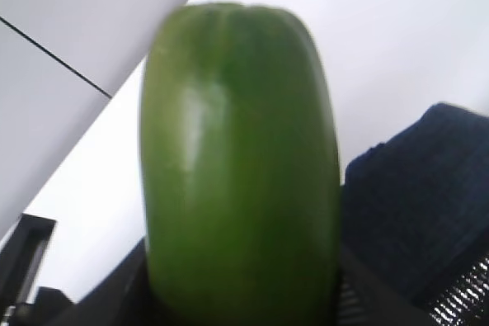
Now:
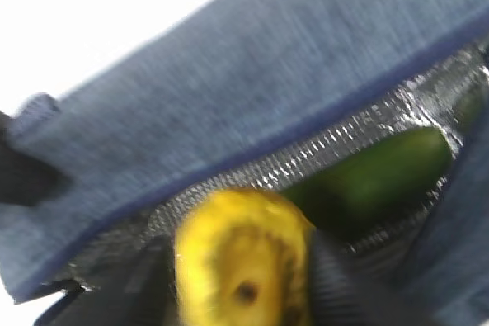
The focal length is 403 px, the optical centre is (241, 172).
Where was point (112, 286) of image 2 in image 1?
on the gripper
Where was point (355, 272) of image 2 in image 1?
on the gripper
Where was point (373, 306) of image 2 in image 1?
on the gripper
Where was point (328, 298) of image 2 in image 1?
on the gripper
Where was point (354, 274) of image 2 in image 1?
on the gripper
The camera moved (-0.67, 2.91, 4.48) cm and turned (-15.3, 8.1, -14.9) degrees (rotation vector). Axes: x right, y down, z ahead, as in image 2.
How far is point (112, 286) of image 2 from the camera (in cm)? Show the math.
In image 1: it moves with the camera, so can't triangulate
Estimated depth ≈ 8.6 cm
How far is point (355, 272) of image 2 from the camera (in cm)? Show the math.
In image 1: it moves with the camera, so can't triangulate
Estimated depth ≈ 9.1 cm
